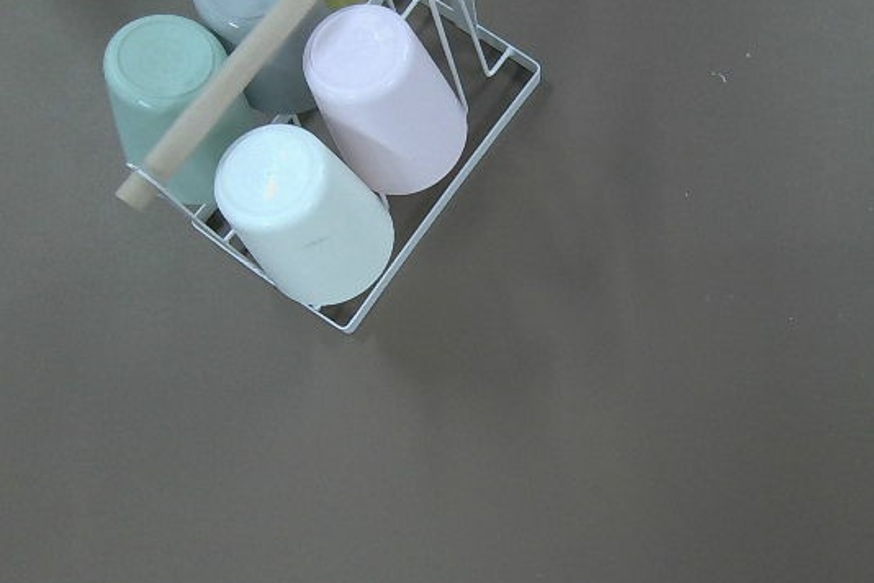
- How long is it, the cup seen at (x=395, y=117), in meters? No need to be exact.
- around 0.10m
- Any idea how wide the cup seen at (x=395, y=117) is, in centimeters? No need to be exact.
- around 6cm
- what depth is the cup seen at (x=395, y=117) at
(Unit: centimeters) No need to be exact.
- around 38cm
